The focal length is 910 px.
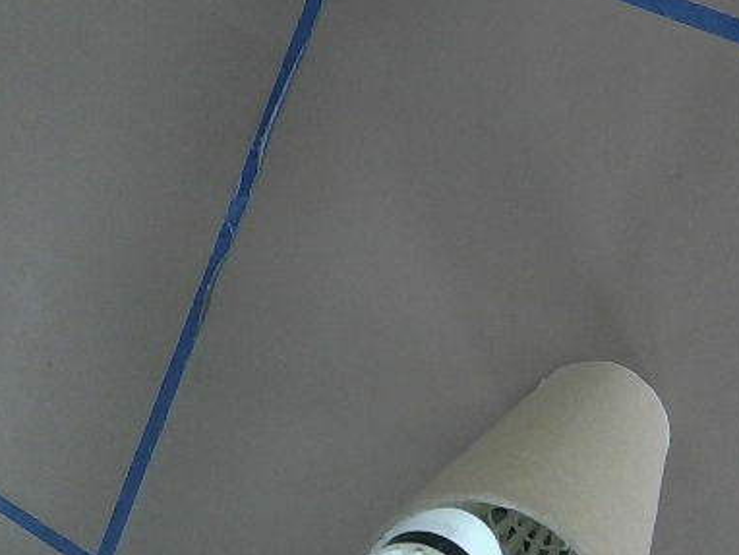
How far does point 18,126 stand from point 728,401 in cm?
37.9

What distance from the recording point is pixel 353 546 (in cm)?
43.1

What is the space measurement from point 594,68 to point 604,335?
0.113 m

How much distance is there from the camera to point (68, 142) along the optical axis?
478 mm

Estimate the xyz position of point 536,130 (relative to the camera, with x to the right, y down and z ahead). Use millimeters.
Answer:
(72, -63, 393)

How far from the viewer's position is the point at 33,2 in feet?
1.637

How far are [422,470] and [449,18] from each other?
203 millimetres

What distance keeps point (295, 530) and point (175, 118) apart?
0.211 meters

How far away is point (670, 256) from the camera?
376mm

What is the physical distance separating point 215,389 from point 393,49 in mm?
186

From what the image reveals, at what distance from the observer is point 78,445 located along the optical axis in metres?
0.486

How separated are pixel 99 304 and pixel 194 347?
0.195 feet

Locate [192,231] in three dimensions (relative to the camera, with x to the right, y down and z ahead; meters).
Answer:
(-0.087, -0.023, 0.453)

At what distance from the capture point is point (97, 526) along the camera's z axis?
483 millimetres

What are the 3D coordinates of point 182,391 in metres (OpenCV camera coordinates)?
(-0.094, 0.058, 0.462)

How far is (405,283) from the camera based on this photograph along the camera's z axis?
0.415 meters

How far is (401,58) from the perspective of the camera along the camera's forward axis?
410 millimetres

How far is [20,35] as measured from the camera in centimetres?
49.9
